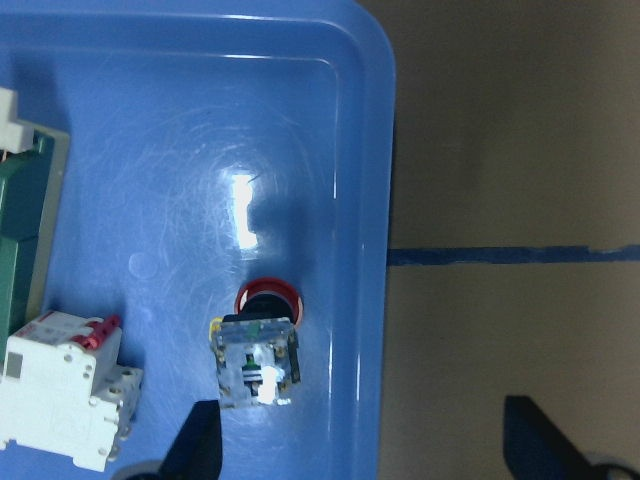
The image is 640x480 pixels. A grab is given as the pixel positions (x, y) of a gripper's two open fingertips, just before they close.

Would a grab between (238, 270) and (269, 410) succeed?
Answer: Yes

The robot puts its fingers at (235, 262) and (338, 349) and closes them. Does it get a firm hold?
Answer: No

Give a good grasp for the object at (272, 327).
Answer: [[191, 328], [325, 350]]

